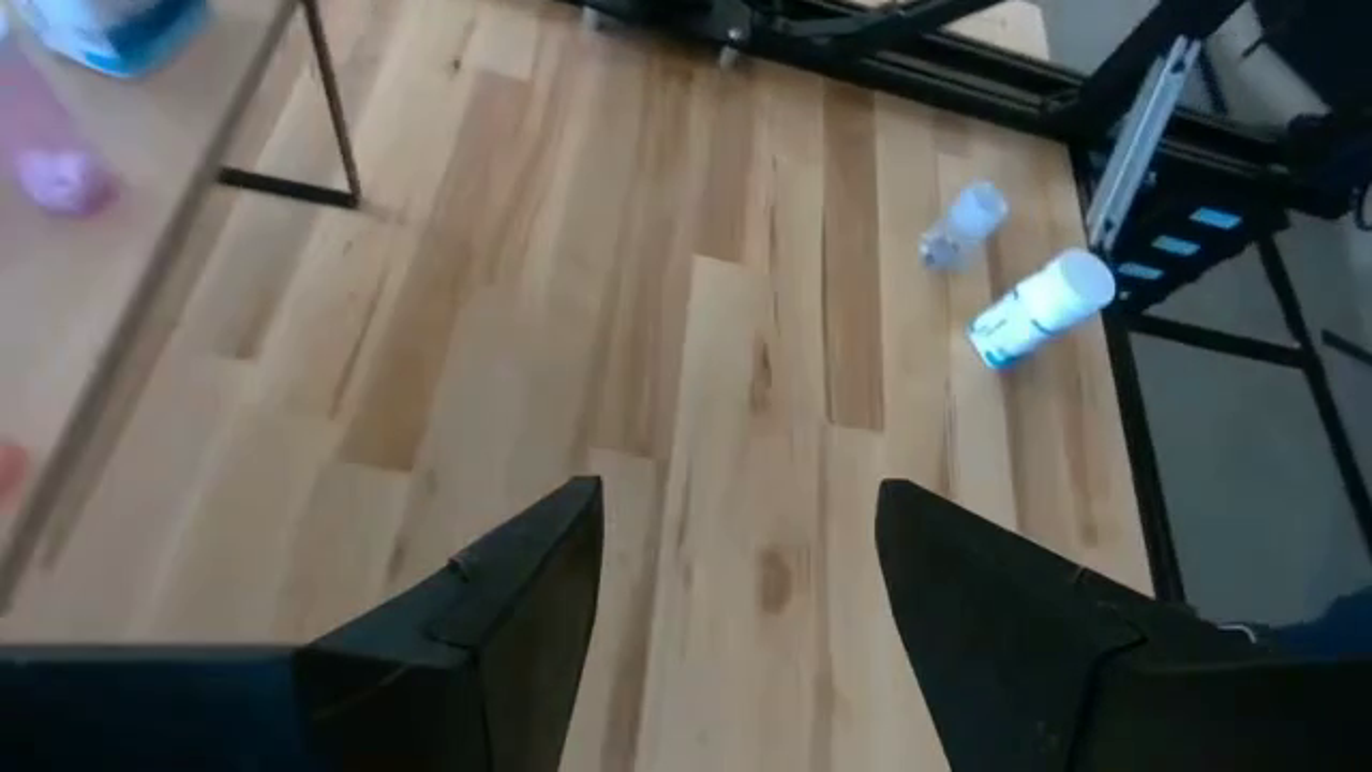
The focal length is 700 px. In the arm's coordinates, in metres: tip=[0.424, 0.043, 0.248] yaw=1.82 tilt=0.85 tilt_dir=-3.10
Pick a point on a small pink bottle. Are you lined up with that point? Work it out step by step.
Small pink bottle: at (54, 164)
Going straight down, the gripper lands at: (591, 669)
Gap right in the picture ≈ -0.187 m
Gap up in the picture ≈ 0.124 m
Picture right, in the arm's axes = (cos(yaw), sin(yaw)) = (cos(1.82), sin(1.82)) = (-0.247, 0.969)
Picture up, in the arm's axes = (-sin(yaw), cos(yaw)) = (-0.969, -0.247)
Move = gap right * picture right + gap up * picture up = -0.187 * (-0.247, 0.969) + 0.124 * (-0.969, -0.247) = (-0.074, -0.212) m
Goal = tip + move = (0.424, 0.043) + (-0.074, -0.212) = (0.350, -0.169) m
Length of the move = sqrt((-0.074)^2 + (-0.212)^2) = 0.225 m
Lined up (within 0.02 m)? 0.225 >= 0.02, so no
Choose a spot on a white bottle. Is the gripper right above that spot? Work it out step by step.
White bottle: at (1060, 297)
Going straight down, the gripper lands at: (591, 669)
Gap right in the picture ≈ 0.255 m
Gap up in the picture ≈ 0.203 m
Picture right, in the arm's axes = (cos(yaw), sin(yaw)) = (cos(1.82), sin(1.82)) = (-0.247, 0.969)
Picture up, in the arm's axes = (-sin(yaw), cos(yaw)) = (-0.969, -0.247)
Move = gap right * picture right + gap up * picture up = 0.255 * (-0.247, 0.969) + 0.203 * (-0.969, -0.247) = (-0.260, 0.197) m
Goal = tip + move = (0.424, 0.043) + (-0.260, 0.197) = (0.164, 0.240) m
Length of the move = sqrt((-0.260)^2 + 0.197^2) = 0.326 m
Lined up (within 0.02 m)? 0.326 >= 0.02, so no
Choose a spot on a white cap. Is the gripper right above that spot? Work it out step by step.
White cap: at (978, 213)
Going straight down, the gripper lands at: (591, 669)
Gap right in the picture ≈ 0.224 m
Gap up in the picture ≈ 0.272 m
Picture right, in the arm's axes = (cos(yaw), sin(yaw)) = (cos(1.82), sin(1.82)) = (-0.247, 0.969)
Picture up, in the arm's axes = (-sin(yaw), cos(yaw)) = (-0.969, -0.247)
Move = gap right * picture right + gap up * picture up = 0.224 * (-0.247, 0.969) + 0.272 * (-0.969, -0.247) = (-0.319, 0.150) m
Goal = tip + move = (0.424, 0.043) + (-0.319, 0.150) = (0.105, 0.193) m
Length of the move = sqrt((-0.319)^2 + 0.150^2) = 0.353 m
Lined up (within 0.02 m)? 0.353 >= 0.02, so no
